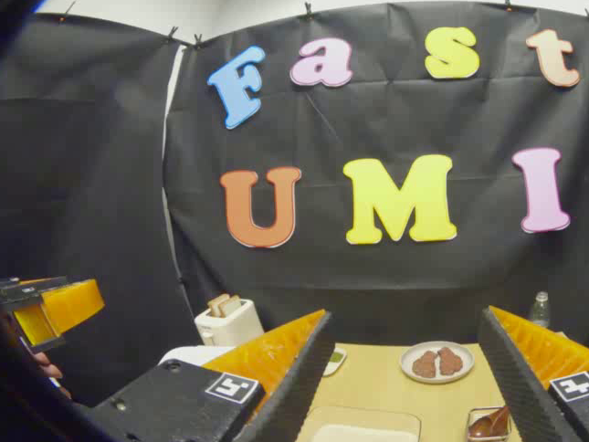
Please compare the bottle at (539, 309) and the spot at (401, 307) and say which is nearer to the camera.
the bottle at (539, 309)
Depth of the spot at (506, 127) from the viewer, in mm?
about 737 mm
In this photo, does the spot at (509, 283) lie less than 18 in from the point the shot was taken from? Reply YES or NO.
NO
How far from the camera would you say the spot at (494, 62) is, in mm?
about 741 mm
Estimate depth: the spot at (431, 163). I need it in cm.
about 85.7 cm
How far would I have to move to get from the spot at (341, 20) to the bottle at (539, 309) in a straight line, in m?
about 1.354 m
